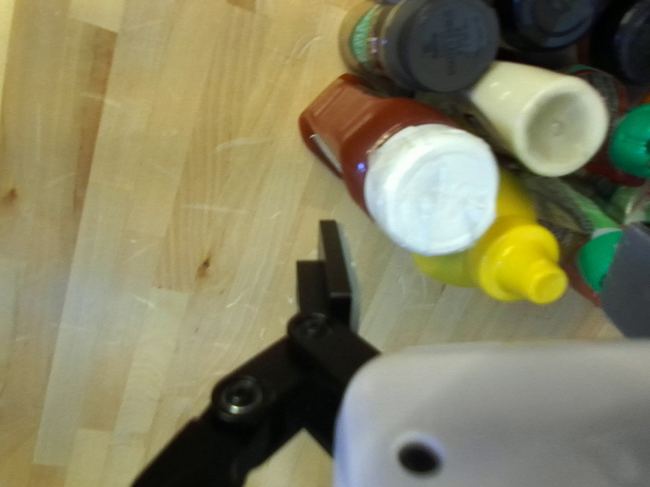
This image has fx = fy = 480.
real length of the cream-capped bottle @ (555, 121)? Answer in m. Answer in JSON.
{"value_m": 0.058}
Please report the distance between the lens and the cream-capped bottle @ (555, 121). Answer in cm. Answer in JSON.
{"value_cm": 20.3}
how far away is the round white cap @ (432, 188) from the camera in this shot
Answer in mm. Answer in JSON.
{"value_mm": 189}
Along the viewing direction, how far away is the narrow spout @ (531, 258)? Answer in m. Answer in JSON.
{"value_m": 0.214}
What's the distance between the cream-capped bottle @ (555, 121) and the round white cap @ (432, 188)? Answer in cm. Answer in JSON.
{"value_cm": 6.5}
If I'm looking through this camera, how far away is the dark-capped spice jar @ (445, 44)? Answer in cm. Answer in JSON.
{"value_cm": 20.4}
